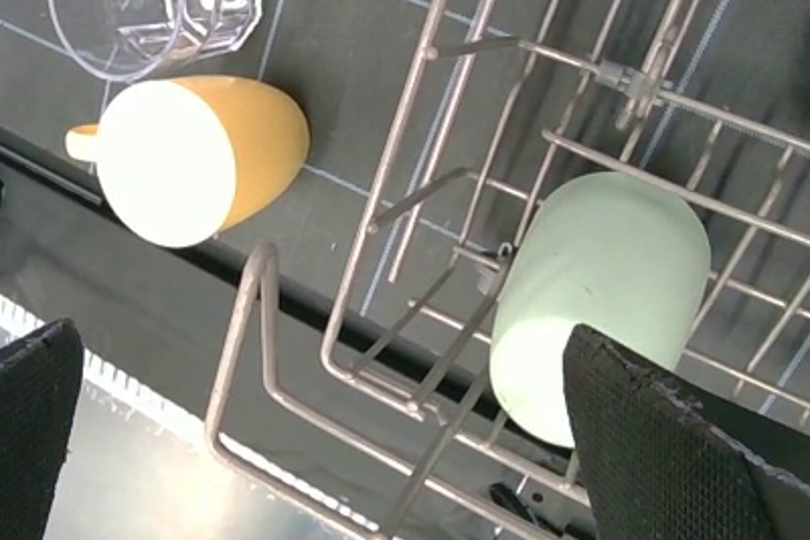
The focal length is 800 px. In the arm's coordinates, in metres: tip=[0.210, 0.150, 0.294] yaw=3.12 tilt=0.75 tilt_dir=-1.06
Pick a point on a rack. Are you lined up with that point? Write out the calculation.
Rack: pixel (748, 280)
Where the gripper would land if lowered straight down: (574, 153)
Offset right in the picture ≈ 0.084 m
Offset up in the picture ≈ -0.056 m
Picture right, in the arm's axes = (cos(yaw), sin(yaw)) = (cos(3.12), sin(3.12)) = (-1.000, 0.022)
Picture up, in the arm's axes = (-sin(yaw), cos(yaw)) = (-0.022, -1.000)
Move = offset right · picture right + offset up · picture up = 0.084 · (-1.000, 0.022) + (-0.056) · (-0.022, -1.000) = (-0.083, 0.058) m
New position = tip + move = (0.210, 0.150) + (-0.083, 0.058) = (0.127, 0.208) m
Distance to move = √((-0.083)² + 0.058²) = 0.101 m
Lined up (within 0.02 m)? 0.101 ≥ 0.02, so no
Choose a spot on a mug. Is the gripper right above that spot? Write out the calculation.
Mug: pixel (195, 150)
Where the gripper would land if lowered straight down: (574, 153)
Offset right in the picture ≈ -0.156 m
Offset up in the picture ≈ 0.004 m
Picture right, in the arm's axes = (cos(yaw), sin(yaw)) = (cos(3.12), sin(3.12)) = (-1.000, 0.022)
Picture up, in the arm's axes = (-sin(yaw), cos(yaw)) = (-0.022, -1.000)
Move = offset right · picture right + offset up · picture up = -0.156 · (-1.000, 0.022) + 0.004 · (-0.022, -1.000) = (0.156, -0.007) m
New position = tip + move = (0.210, 0.150) + (0.156, -0.007) = (0.366, 0.143) m
Distance to move = √(0.156² + (-0.007)²) = 0.156 m
Lined up (within 0.02 m)? 0.156 ≥ 0.02, so no
